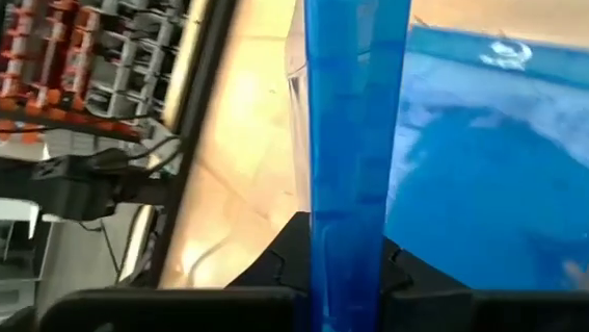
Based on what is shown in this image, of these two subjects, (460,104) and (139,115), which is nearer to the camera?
(460,104)

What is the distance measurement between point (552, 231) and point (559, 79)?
66mm

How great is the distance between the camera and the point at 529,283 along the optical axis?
14.5 cm

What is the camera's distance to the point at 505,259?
152mm

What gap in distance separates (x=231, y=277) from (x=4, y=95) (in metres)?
1.97

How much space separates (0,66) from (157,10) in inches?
31.98

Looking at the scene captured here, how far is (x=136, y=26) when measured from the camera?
1.85m

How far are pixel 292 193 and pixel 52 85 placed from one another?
196.9 cm

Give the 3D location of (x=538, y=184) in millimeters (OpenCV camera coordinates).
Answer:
(106, 8, 146)

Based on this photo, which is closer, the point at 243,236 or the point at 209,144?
the point at 243,236

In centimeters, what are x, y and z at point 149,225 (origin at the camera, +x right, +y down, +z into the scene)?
(-23.0, 9.3, 52.9)

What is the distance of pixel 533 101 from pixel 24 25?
2.09 m

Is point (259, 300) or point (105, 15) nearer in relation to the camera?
point (259, 300)

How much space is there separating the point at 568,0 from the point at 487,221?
0.415 ft

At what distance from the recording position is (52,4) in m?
1.61

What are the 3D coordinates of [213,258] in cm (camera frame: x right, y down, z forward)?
(-10.0, 11.4, 41.6)

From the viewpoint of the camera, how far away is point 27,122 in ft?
6.31

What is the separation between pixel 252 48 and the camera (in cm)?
42.0

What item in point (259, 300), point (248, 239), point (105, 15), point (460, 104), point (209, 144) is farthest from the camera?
point (105, 15)

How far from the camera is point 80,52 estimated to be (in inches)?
68.10

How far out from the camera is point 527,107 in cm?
15.4

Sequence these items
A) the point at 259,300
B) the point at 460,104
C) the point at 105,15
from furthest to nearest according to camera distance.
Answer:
the point at 105,15, the point at 460,104, the point at 259,300

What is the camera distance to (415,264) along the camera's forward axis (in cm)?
6.8
